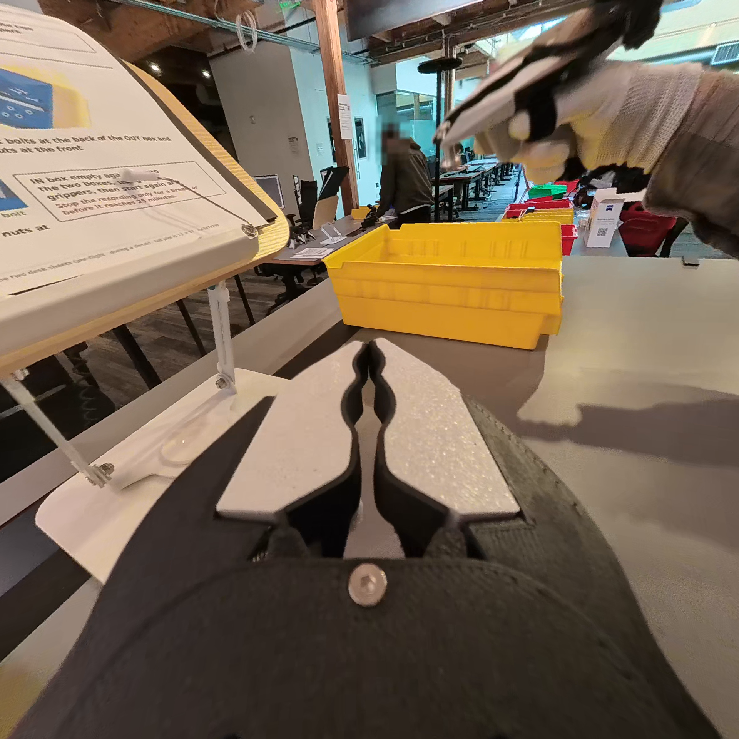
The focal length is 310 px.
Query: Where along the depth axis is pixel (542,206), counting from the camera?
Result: Somewhere near 2310 millimeters.
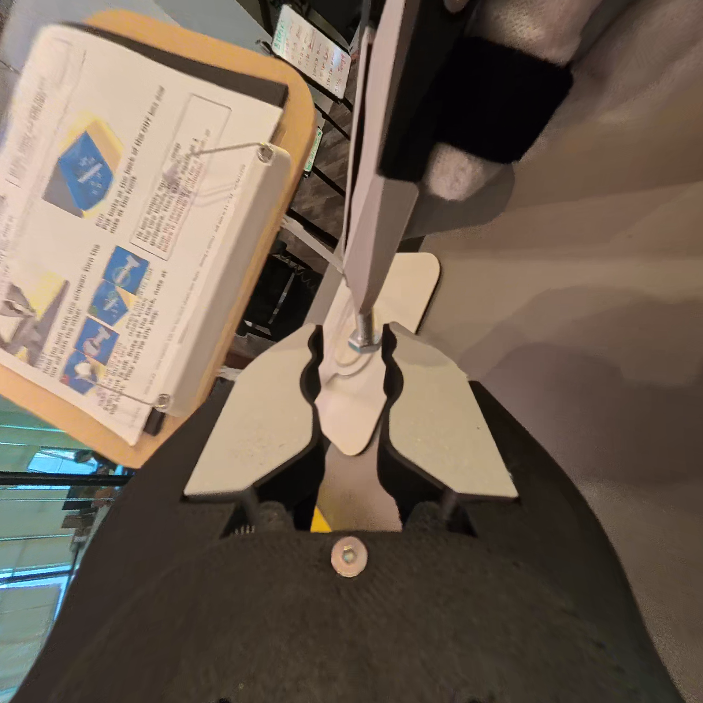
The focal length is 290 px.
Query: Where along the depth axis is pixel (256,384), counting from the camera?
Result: Somewhere near 91 millimeters.
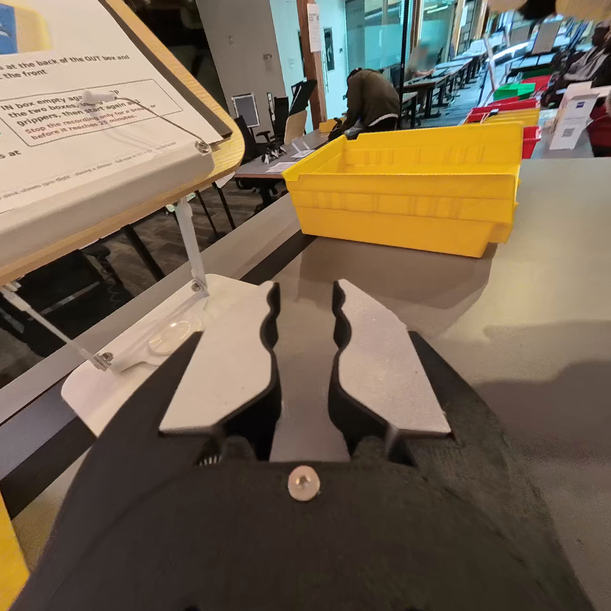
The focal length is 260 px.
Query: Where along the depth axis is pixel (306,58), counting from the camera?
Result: Somewhere near 3560 millimeters.
